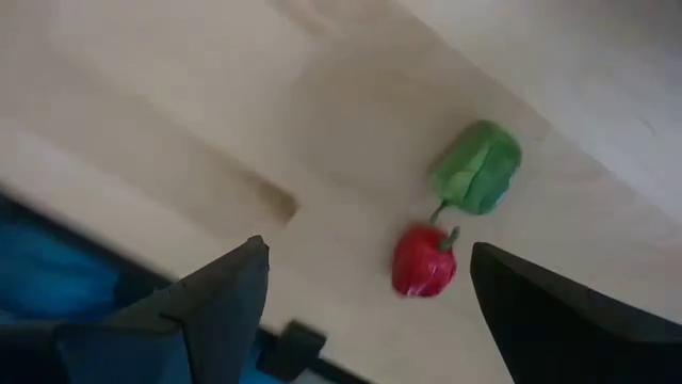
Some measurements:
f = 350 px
(1) In the image from the wrist camera, what shift lines the gripper up on the pepper near column 424, row 261? Measure in inches.
Solution: 1.0 right and 1.0 down
(2) how far till the fingertips are even with the pepper near column 424, row 261
Measure in inches. Digits only.
Solution: 1.4
